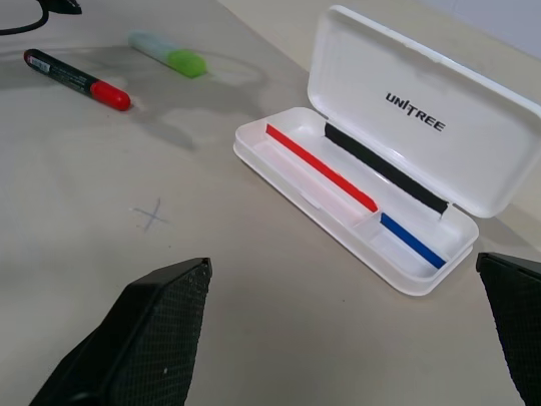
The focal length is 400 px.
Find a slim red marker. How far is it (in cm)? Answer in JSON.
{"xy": [273, 130], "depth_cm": 34.0}
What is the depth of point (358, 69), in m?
0.324
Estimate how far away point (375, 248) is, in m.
0.263
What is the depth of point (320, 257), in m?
0.266
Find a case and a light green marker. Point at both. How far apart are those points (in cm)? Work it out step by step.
Case: pixel (466, 137), depth ≈ 28.9 cm
Light green marker: pixel (183, 60), depth ≈ 40.8 cm
Difference in the image plane ≈ 27.0 cm
Depth difference = 40.8 − 28.9 = 11.9 cm
Distance = √(difference in the image plane² + depth difference²) = √(27.0² + 11.9²) = 29.5 cm
